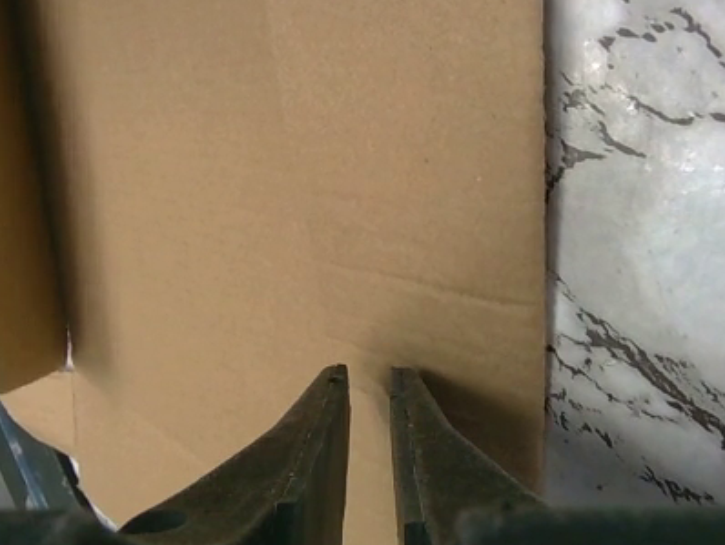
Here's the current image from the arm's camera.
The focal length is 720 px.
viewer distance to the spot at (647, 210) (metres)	0.105
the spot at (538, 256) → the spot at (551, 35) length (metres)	0.035
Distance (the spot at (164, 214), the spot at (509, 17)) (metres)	0.138
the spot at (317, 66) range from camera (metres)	0.150
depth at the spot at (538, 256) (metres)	0.119
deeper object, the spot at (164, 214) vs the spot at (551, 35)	spot at (164, 214)
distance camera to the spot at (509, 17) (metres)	0.111
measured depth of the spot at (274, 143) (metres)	0.168
